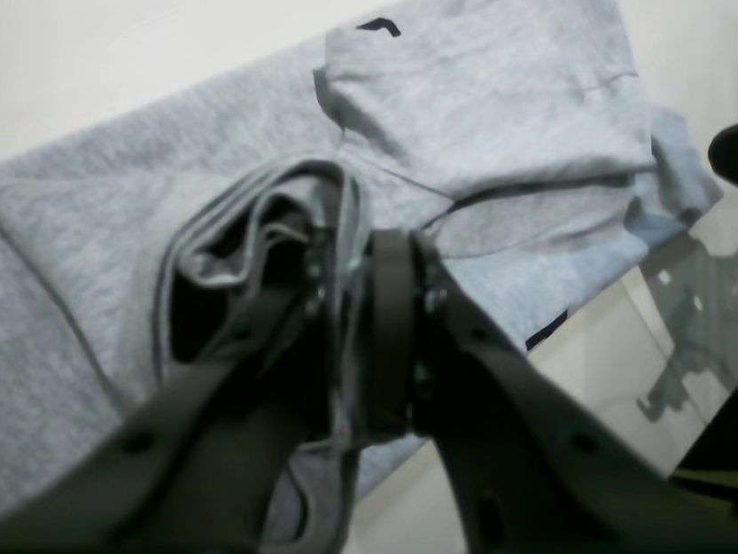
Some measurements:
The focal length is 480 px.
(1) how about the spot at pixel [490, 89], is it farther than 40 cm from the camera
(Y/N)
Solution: N
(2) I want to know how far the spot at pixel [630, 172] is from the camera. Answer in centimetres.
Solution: 28.3 cm
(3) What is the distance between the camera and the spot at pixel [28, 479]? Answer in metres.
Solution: 0.155 m
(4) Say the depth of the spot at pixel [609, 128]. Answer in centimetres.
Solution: 28.0 cm
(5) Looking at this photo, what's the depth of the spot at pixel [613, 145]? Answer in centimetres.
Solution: 27.4 cm
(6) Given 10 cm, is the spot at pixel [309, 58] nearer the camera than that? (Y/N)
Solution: N
